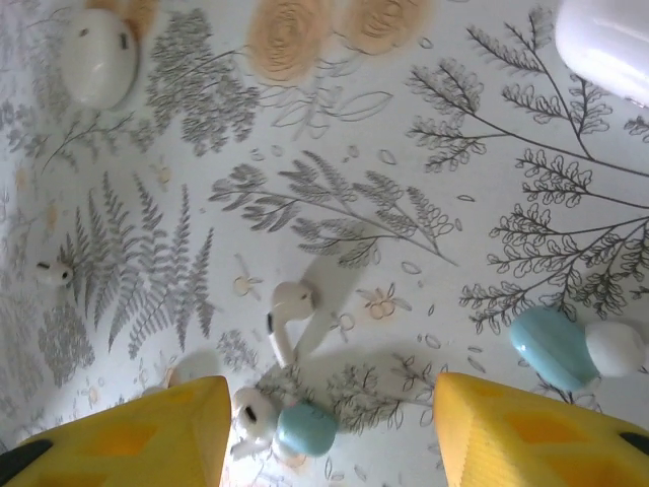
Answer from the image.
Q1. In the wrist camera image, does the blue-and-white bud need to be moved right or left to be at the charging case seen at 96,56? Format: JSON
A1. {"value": "left"}

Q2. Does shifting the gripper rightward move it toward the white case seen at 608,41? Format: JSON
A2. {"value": true}

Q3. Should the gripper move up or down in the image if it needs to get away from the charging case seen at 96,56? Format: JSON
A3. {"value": "down"}

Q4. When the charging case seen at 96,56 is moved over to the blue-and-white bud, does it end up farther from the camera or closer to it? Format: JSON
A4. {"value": "closer"}

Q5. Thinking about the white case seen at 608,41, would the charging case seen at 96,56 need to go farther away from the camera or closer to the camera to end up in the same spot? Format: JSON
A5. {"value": "closer"}

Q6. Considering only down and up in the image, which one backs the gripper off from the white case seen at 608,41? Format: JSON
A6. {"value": "down"}

